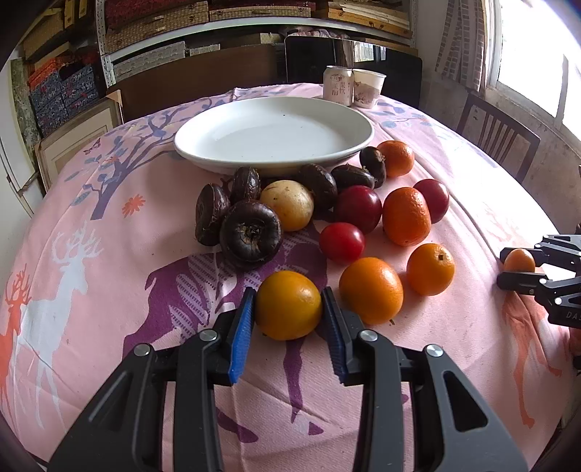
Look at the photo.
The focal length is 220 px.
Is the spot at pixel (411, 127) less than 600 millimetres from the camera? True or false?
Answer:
true
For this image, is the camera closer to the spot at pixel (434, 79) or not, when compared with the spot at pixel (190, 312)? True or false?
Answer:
false
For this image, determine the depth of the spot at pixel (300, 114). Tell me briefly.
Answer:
337 millimetres.
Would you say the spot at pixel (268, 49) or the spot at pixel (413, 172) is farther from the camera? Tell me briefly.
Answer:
Farther: the spot at pixel (268, 49)
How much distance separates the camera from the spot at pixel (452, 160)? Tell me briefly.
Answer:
It's roughly 260 millimetres from the lens.
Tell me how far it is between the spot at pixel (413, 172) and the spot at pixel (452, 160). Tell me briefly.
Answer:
About 110 millimetres.
